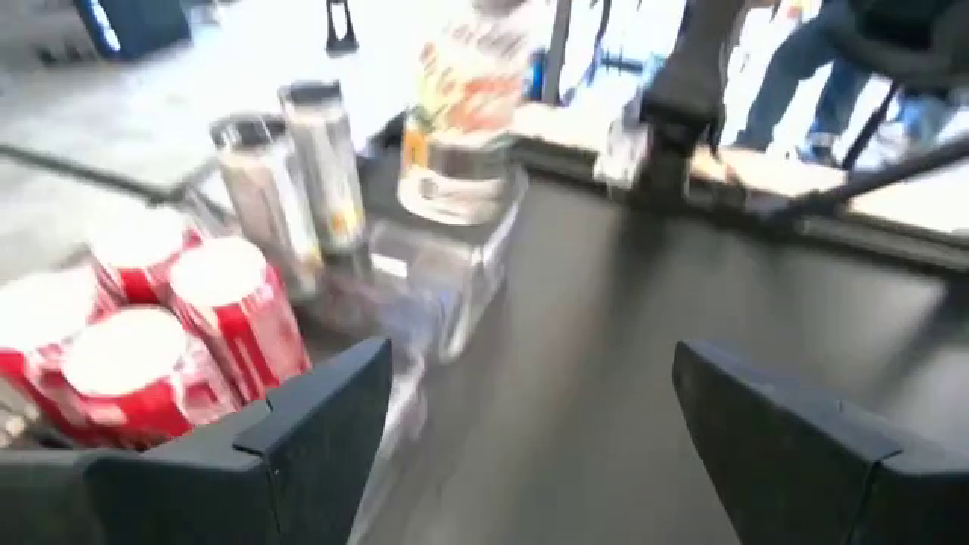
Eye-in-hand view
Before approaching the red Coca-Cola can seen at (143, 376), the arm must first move 190 millimeters to the left and 79 millimeters down.
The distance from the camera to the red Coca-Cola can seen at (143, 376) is 252 millimeters.
